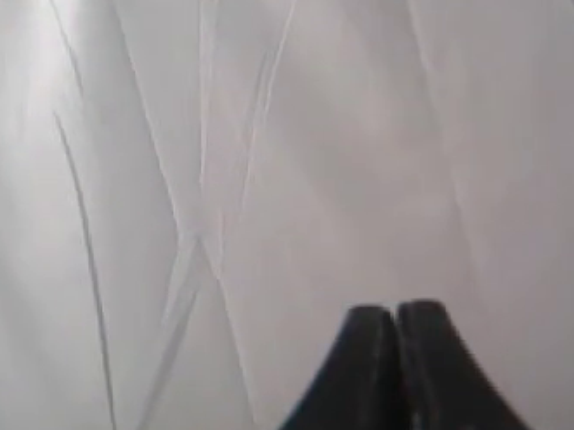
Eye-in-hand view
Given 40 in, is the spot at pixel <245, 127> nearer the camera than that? yes
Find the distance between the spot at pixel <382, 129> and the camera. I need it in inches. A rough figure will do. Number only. 33
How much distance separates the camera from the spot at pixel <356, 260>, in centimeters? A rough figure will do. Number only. 85
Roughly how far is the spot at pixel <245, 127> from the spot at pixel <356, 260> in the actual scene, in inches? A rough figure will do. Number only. 7
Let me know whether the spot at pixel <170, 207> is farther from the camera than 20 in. yes
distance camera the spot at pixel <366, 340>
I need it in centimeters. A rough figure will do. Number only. 11
